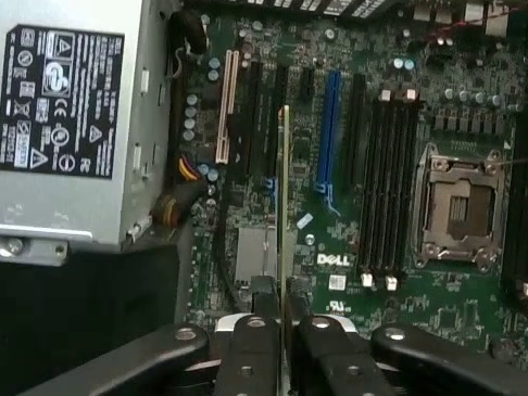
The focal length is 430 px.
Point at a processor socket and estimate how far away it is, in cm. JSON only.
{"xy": [459, 200], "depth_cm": 35.2}
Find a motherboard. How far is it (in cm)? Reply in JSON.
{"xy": [407, 136], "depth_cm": 34.9}
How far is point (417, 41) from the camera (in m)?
0.34
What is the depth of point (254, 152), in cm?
34.1
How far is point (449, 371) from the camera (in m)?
0.08
